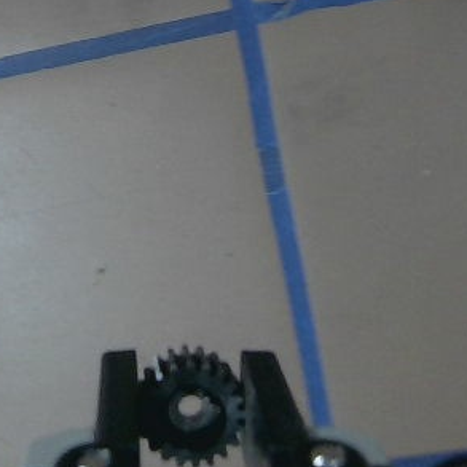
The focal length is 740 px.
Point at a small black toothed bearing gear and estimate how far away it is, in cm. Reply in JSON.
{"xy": [171, 402], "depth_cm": 13.6}
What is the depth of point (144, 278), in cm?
37.1
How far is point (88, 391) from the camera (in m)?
0.389
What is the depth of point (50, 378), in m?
0.390
